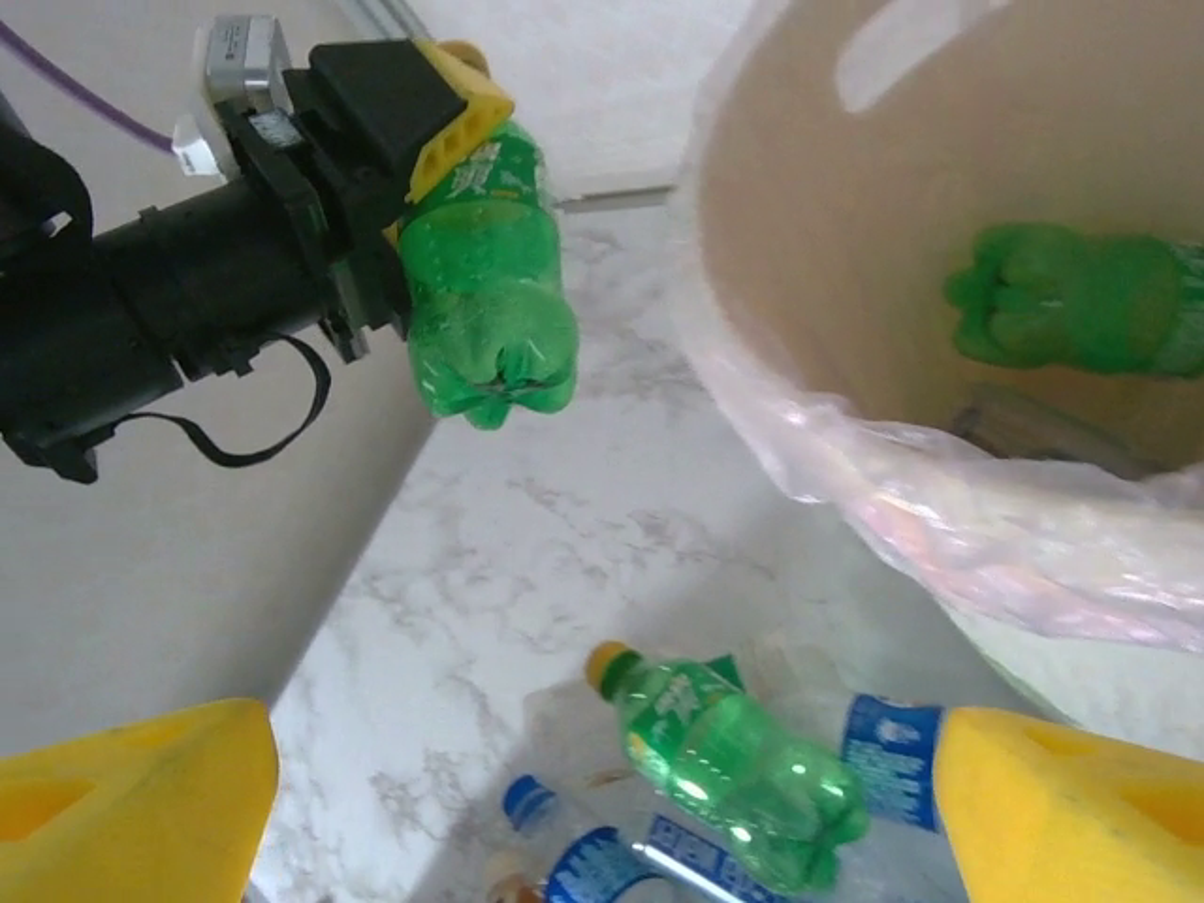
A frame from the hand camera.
How much does the green bottle seen at (x=779, y=794) measure along its longest side, in cm? Return JSON.
Answer: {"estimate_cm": 15.6}
Quick check: how far is the green bottle seen at (x=779, y=794) from the label seen at (x=888, y=747), in cm? Return JSON.
Answer: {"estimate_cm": 6.3}
Could you tell me the width of the green bottle seen at (x=779, y=794), in cm? Return JSON.
Answer: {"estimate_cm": 5.6}
